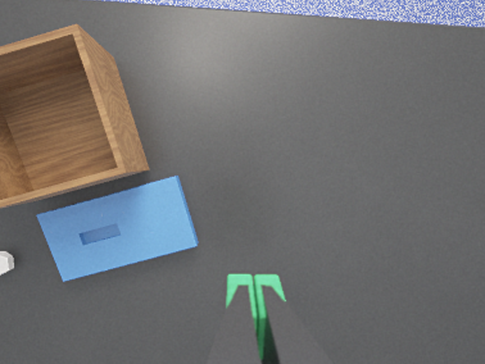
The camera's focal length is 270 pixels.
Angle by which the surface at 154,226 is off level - 0°
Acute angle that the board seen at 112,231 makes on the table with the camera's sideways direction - 15°
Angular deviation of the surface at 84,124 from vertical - 90°
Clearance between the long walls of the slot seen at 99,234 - 1 centimetre
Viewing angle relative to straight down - 5°
